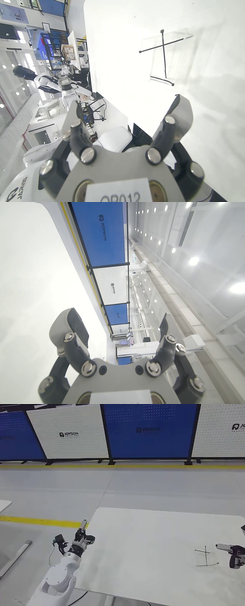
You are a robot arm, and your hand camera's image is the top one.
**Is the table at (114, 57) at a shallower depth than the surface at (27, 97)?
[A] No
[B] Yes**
B

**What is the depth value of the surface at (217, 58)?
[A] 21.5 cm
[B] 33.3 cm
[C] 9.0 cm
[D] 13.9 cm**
D

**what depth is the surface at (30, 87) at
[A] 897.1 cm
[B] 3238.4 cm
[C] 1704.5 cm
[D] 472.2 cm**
D

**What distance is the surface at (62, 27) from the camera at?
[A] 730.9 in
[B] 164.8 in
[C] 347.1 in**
B

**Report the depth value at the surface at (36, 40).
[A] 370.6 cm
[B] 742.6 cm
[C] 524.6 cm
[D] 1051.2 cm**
A

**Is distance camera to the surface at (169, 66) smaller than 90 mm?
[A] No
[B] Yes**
A

